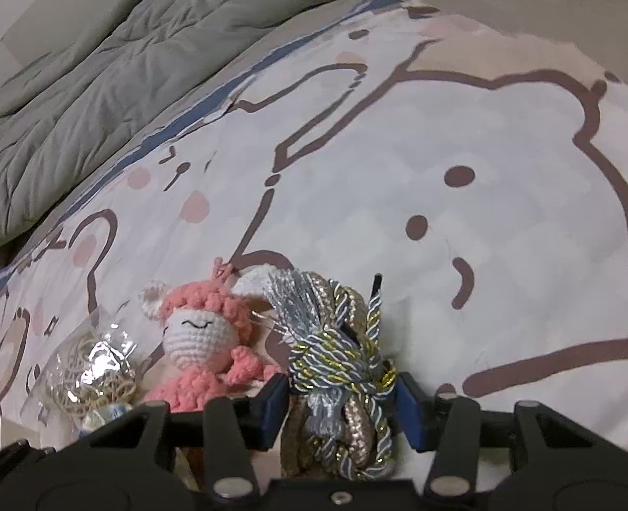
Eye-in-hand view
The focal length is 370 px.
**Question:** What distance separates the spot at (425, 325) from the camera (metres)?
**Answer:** In this image, the depth of the spot at (425, 325) is roughly 0.172m.

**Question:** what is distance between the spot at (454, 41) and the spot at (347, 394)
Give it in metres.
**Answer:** The Euclidean distance from the spot at (454, 41) to the spot at (347, 394) measures 0.316m.

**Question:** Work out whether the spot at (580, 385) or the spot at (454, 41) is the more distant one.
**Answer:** When the spot at (580, 385) and the spot at (454, 41) are compared by camera distance, the farther is the spot at (454, 41).

